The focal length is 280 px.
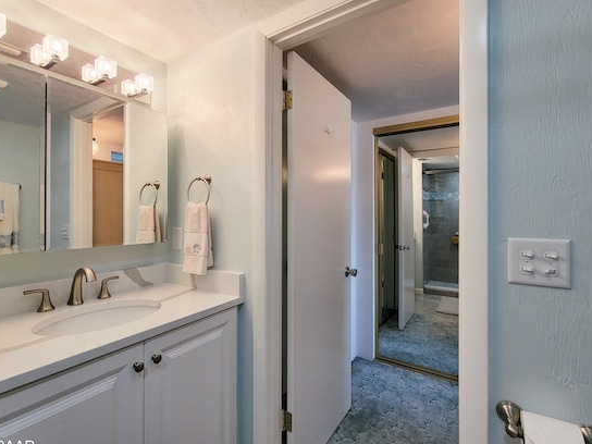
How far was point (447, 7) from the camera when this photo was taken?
1.16 metres

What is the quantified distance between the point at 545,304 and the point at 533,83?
0.57 meters

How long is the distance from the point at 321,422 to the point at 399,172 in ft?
7.52

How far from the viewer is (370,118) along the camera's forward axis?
2.48 m

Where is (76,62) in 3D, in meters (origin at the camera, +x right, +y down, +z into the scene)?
(-1.00, -0.73, 1.20)

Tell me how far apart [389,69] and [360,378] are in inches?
88.5

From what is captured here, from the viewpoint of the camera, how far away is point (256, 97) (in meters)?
1.21

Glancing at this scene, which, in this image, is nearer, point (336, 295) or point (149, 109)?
point (149, 109)

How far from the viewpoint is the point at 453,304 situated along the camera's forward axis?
4030 mm

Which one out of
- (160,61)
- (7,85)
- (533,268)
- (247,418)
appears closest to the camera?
(533,268)

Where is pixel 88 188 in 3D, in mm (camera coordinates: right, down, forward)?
(-967, -156, 1252)

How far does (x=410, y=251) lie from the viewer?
321cm

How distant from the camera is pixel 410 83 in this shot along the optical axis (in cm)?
180

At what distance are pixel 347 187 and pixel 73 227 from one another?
1507 mm

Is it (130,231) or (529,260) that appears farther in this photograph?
(130,231)

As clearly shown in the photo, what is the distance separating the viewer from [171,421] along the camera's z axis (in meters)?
0.98

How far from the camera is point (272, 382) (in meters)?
1.26

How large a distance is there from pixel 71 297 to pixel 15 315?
0.17 m

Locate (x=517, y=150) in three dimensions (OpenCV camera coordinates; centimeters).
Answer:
(59, -19, 77)

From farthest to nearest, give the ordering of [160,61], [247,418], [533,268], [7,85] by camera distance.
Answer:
[160,61]
[247,418]
[7,85]
[533,268]

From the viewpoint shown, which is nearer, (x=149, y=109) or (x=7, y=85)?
(x=7, y=85)

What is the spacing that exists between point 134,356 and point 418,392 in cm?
205

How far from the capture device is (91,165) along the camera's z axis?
126cm
